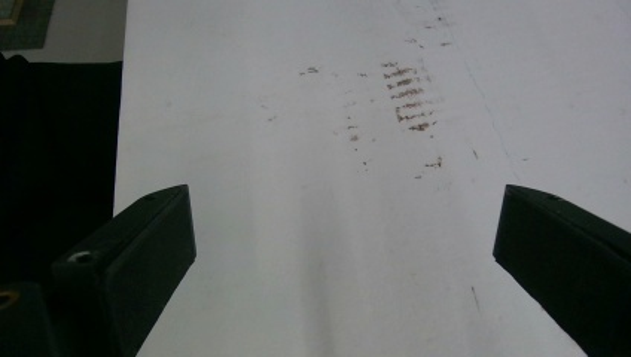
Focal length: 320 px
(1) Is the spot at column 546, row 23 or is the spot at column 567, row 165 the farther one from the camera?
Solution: The spot at column 546, row 23, it's more distant.
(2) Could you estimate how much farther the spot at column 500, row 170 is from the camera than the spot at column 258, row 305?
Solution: Close to 3.7 cm.
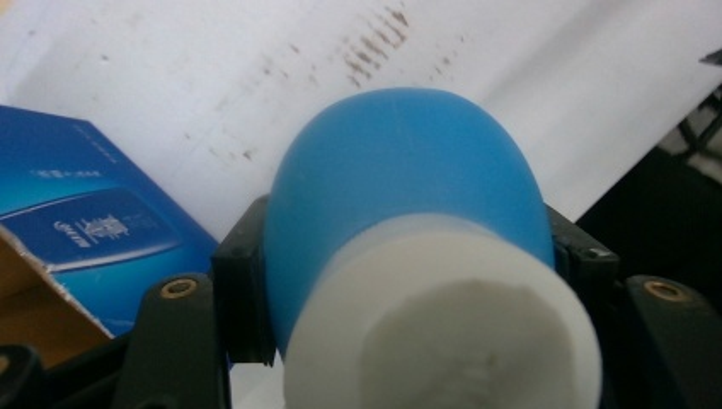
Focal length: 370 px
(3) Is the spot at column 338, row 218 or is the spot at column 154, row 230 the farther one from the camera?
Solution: The spot at column 154, row 230, it's more distant.
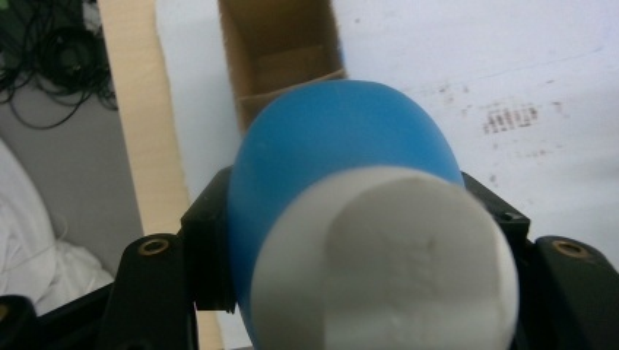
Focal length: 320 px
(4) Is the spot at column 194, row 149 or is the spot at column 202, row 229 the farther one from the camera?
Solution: The spot at column 194, row 149, it's more distant.
